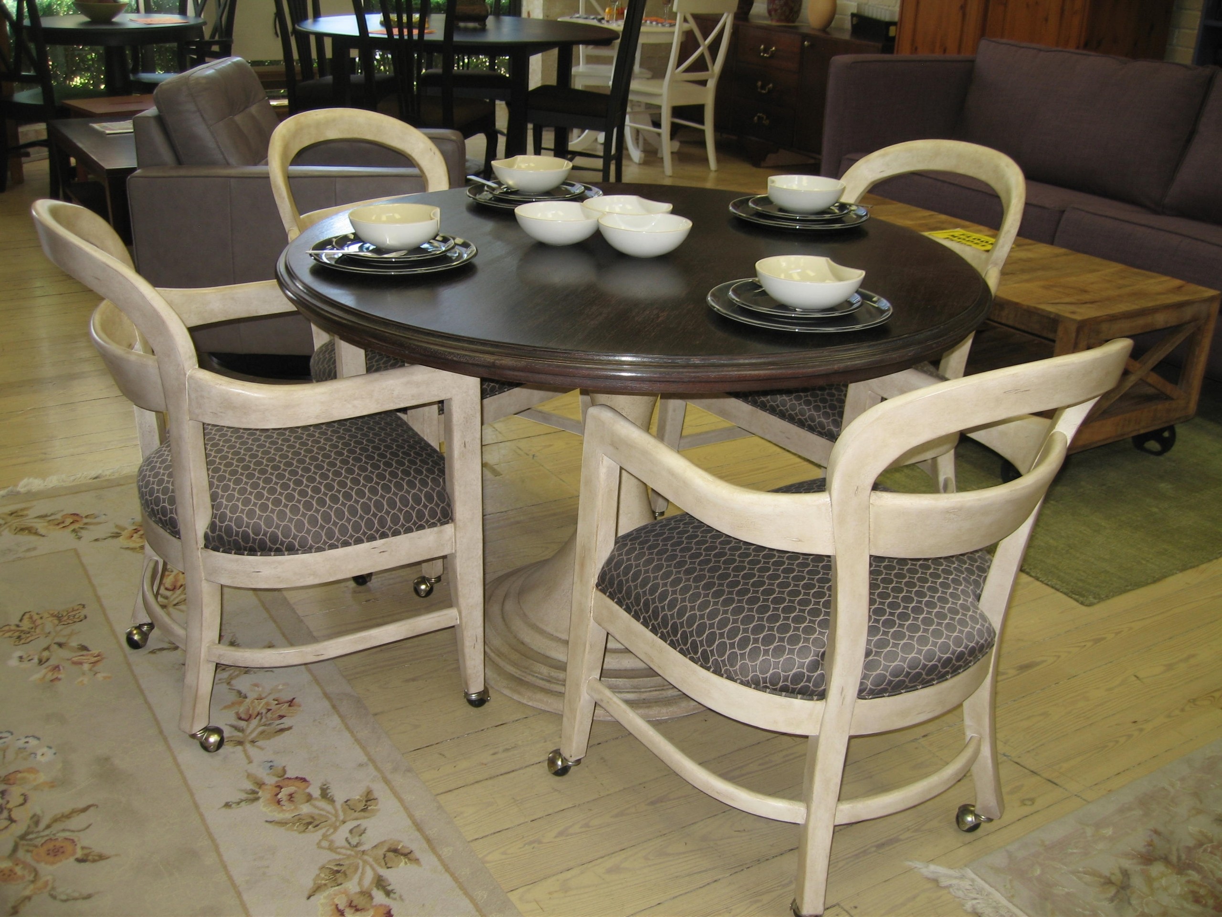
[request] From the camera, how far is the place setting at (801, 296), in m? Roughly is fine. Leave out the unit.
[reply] 2.34
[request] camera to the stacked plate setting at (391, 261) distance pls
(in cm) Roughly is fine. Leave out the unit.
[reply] 252
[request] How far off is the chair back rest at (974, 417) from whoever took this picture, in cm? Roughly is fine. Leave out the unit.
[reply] 202
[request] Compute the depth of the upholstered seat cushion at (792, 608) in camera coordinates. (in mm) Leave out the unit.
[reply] 2281
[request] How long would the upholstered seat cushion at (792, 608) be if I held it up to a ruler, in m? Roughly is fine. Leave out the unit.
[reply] 0.57
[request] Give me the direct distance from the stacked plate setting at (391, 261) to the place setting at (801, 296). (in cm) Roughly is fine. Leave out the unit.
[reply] 64
